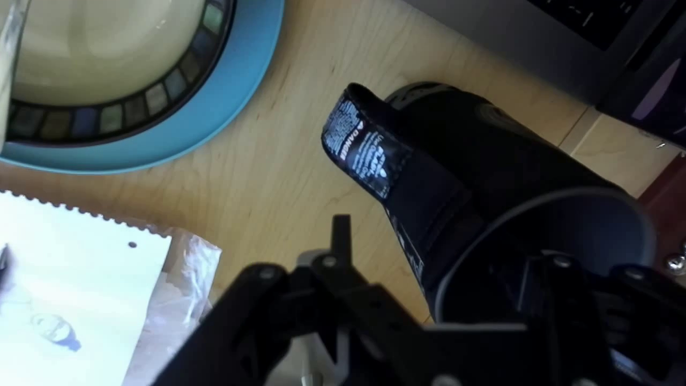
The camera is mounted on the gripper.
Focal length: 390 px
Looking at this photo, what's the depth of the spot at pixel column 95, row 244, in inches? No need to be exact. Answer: The camera sees the spot at pixel column 95, row 244 at a depth of 11 in.
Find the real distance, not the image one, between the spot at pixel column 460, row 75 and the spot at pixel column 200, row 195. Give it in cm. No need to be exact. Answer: The spot at pixel column 200, row 195 lies at a distance from the spot at pixel column 460, row 75 of about 23 cm.
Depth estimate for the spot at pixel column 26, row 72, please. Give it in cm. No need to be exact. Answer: The z-distance from the camera to the spot at pixel column 26, row 72 is 23 cm.
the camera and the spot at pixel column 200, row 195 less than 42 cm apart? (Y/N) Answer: Y.
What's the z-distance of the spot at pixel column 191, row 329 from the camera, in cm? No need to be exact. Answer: In camera coordinates, the spot at pixel column 191, row 329 has a depth of 35 cm.
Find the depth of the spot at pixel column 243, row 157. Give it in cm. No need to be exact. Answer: Looking through the camera, the spot at pixel column 243, row 157 is about 31 cm away.
